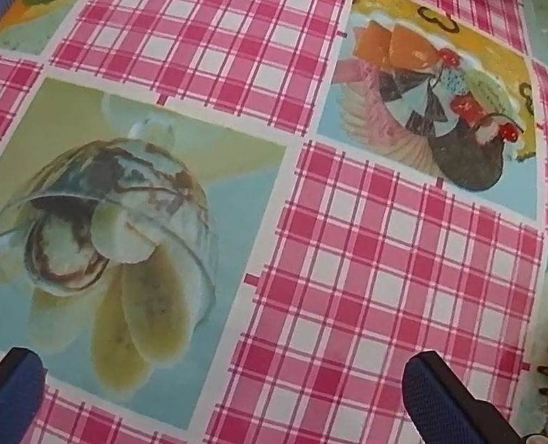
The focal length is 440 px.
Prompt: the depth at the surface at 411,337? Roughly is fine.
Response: It's 16 cm away.

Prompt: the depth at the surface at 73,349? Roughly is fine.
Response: It's 14 cm away.

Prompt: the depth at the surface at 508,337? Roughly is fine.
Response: It's 16 cm away.

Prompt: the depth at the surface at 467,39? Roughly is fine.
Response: It's 21 cm away.

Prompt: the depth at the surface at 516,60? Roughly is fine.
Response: It's 22 cm away.

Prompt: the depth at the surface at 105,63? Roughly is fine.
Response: It's 17 cm away.

